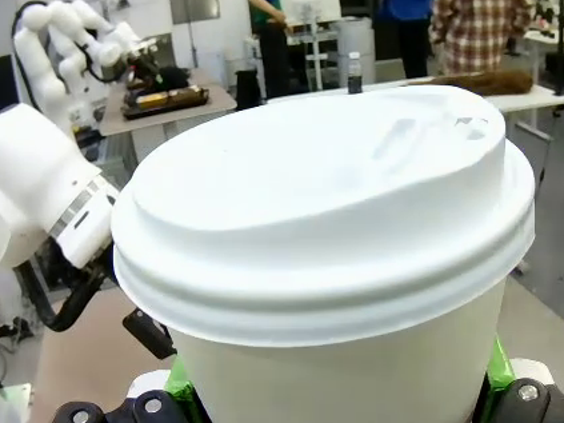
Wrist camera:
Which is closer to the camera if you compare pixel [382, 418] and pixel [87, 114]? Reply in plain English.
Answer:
Of pixel [382, 418] and pixel [87, 114], the lower depth value goes to pixel [382, 418].
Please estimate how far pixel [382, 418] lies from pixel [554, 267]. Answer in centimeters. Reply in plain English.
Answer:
In the real scene, pixel [382, 418] and pixel [554, 267] are separated by 238 centimetres, point to point.
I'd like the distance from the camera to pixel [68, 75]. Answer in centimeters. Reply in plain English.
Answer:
Pixel [68, 75] sits 266 centimetres from the camera.
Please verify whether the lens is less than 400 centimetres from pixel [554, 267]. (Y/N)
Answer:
Y
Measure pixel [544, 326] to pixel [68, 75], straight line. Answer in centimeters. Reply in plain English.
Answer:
The distance from pixel [544, 326] to pixel [68, 75] is 284 centimetres.
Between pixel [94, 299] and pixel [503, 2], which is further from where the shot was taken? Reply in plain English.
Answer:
As for pixel [503, 2] and pixel [94, 299], the farther away is pixel [503, 2].
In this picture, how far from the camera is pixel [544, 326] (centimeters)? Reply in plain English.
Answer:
From where the picture was taken, pixel [544, 326] is about 174 centimetres away.
